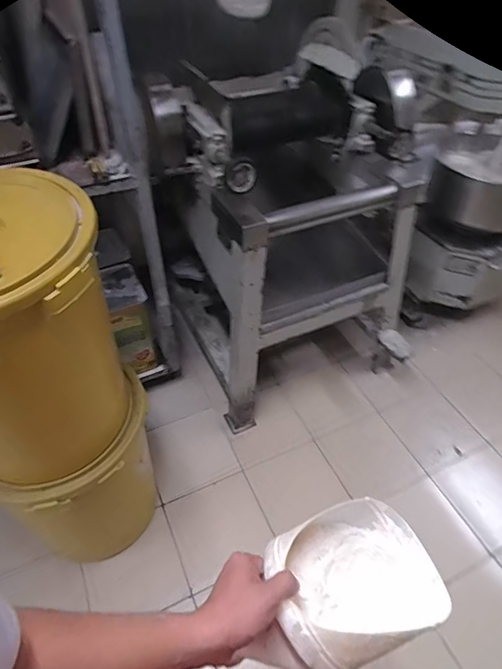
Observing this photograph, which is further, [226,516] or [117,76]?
[226,516]

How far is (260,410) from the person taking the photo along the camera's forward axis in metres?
1.751

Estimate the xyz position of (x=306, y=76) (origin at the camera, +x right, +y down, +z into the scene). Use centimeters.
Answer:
(20.5, -95.3, 161.5)

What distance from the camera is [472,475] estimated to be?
1.608m

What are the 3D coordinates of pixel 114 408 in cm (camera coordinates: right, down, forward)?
(-35.6, 19.2, 113.9)

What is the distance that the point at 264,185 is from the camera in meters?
1.855

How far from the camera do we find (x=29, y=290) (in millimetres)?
654

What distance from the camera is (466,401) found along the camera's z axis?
1.871m

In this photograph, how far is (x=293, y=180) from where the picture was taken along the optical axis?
1.945 metres

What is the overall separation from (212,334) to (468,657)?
139.1cm

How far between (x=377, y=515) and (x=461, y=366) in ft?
5.499

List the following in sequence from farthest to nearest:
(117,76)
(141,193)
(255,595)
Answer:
(141,193) → (117,76) → (255,595)

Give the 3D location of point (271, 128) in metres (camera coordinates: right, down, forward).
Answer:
(0.078, -0.794, 1.689)

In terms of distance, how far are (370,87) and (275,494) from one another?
143.0 centimetres

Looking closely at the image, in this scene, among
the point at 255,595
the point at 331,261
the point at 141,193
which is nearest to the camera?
the point at 255,595

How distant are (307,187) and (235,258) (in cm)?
90.8

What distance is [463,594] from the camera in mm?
1329

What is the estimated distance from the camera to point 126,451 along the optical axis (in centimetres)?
109.4

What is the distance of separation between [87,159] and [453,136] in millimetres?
1584

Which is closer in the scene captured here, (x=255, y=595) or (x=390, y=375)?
(x=255, y=595)

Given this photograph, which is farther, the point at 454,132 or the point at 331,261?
the point at 454,132

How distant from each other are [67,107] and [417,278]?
1.595 metres

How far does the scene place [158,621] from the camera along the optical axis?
0.426 metres
